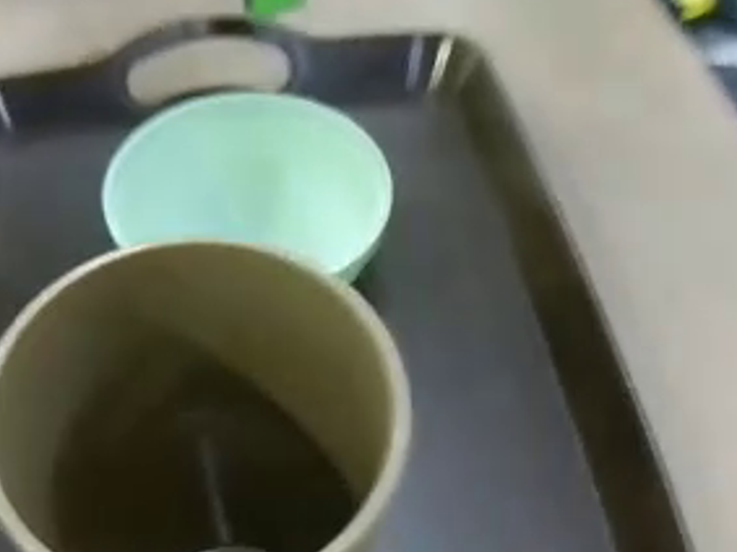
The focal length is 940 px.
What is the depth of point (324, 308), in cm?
20.8
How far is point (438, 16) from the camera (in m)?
0.524
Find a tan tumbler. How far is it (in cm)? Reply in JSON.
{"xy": [194, 420], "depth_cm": 27.7}
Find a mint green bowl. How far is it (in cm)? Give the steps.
Location: (256, 170)
Opposite edges: (116, 157), (391, 198)
Span in pixels = √((391 - 116)² + (198 - 157)²) = 278 px
Real span ≈ 11.4 cm
Distance = focal length × real span / span in pixels = 940 × 11.4 / 278 = 38.5 cm
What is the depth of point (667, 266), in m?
0.419
